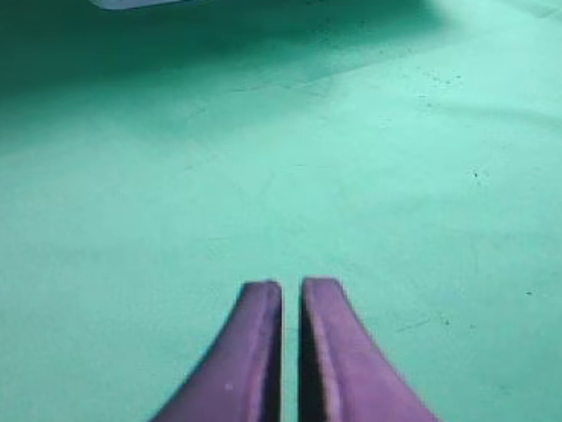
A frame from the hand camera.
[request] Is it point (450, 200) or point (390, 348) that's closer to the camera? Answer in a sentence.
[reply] Of point (450, 200) and point (390, 348), the lower depth value goes to point (390, 348).
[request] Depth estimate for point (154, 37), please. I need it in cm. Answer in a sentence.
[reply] Point (154, 37) appears at a camera distance of 56.9cm.
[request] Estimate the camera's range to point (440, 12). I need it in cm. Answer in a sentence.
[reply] The camera is separated from point (440, 12) by 68.1cm.
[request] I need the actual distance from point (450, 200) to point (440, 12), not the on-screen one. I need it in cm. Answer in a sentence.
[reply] Measured in 3D, the distance from point (450, 200) to point (440, 12) is 27.5cm.
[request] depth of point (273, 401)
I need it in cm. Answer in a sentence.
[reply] From the viewpoint of this photo, point (273, 401) is 9.3cm away.
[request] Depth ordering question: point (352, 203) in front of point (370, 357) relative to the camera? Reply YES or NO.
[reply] NO.
